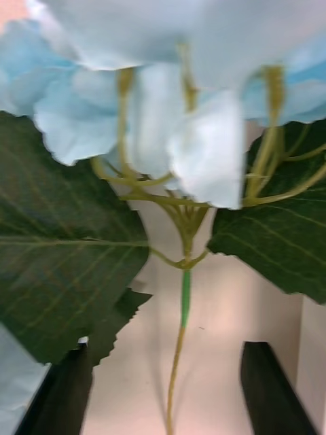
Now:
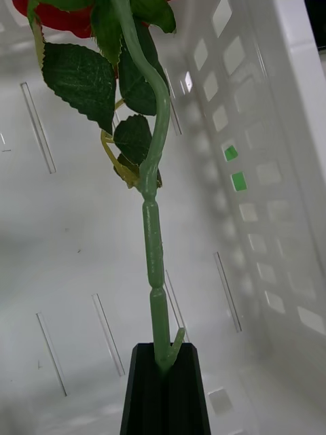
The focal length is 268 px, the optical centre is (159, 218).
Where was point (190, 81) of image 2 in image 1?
out of view
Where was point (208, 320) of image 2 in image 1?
out of view
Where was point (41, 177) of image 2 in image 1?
out of view
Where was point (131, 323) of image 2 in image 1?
out of view
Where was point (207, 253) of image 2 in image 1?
out of view
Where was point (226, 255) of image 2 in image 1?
out of view
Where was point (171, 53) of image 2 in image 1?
out of view
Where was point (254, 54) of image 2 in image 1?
out of view
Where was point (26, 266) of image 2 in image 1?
out of view
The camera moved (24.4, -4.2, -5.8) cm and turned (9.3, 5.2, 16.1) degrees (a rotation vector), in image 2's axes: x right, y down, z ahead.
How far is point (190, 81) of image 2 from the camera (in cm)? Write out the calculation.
Same point in image 1: out of view, so can't triangulate
Depth by eye ≈ 21.8 cm
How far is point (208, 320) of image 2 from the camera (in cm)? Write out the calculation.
Same point in image 1: out of view, so can't triangulate
Depth by eye ≈ 22.6 cm
